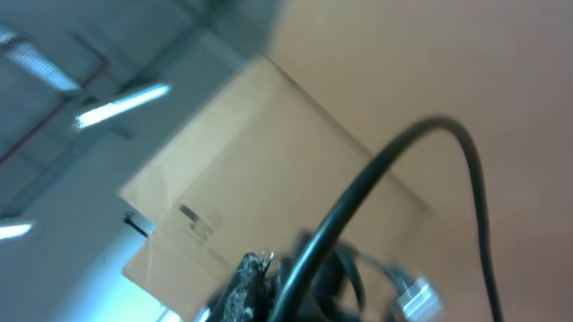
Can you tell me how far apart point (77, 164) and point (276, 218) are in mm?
3067

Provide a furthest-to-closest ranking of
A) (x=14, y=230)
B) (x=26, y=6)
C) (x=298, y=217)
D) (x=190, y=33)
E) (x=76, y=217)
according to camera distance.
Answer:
(x=190, y=33), (x=76, y=217), (x=14, y=230), (x=26, y=6), (x=298, y=217)

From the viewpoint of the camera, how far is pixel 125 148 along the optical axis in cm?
331.6

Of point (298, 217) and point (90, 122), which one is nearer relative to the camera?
point (298, 217)

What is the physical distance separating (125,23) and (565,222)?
11.294 ft

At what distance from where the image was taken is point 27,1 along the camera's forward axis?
2.177 meters

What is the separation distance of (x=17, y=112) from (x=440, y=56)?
3.269 m

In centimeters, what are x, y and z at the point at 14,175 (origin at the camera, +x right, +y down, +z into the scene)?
(-254.8, 14.1, 282.6)

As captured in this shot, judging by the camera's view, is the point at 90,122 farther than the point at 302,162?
Yes

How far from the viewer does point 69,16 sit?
246.5cm

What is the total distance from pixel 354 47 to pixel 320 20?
9.8 cm

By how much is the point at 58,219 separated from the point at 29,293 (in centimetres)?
72.5

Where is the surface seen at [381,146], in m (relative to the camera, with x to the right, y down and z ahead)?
(0.275, -0.044, 0.916)

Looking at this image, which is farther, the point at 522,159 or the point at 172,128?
the point at 172,128

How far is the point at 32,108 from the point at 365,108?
3.078 metres

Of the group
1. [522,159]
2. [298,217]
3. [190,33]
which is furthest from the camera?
[190,33]

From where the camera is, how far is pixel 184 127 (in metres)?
1.013

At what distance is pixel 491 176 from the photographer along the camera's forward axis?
2.259 feet

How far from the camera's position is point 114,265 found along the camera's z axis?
3.128 m

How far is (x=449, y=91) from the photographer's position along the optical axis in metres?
0.585

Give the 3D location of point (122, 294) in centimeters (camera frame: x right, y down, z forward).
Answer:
(-166.4, 135.2, 310.9)

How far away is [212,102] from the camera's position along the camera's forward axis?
1040 millimetres

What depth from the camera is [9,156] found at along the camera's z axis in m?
2.696
